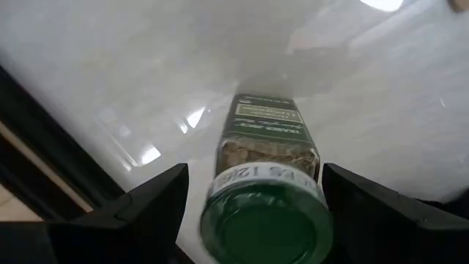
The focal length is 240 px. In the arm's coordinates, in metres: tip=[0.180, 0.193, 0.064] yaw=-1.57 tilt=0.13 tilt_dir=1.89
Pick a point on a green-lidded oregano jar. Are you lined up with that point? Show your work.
Green-lidded oregano jar: at (266, 221)
Where the gripper would land: (258, 175)
Offset right in the picture ≈ 0.004 m
Offset up in the picture ≈ 0.011 m (as if seen from straight overhead; perspective puts the point's pixel below the landing spot)
Picture right, in the arm's axes = (cos(yaw), sin(yaw)) = (cos(-1.57), sin(-1.57)) = (0.001, -1.000)
Picture up, in the arm's axes = (-sin(yaw), cos(yaw)) = (1.000, 0.001)
Move = offset right × picture right + offset up × picture up = 0.004 × (0.001, -1.000) + 0.011 × (1.000, 0.001) = (0.011, -0.004) m
Target = tip + move = (0.180, 0.193) + (0.011, -0.004) = (0.191, 0.189) m
Distance to move = √(0.011² + (-0.004)²) = 0.012 m
Lined up (within 0.02 m)? 0.012 < 0.02, so yes
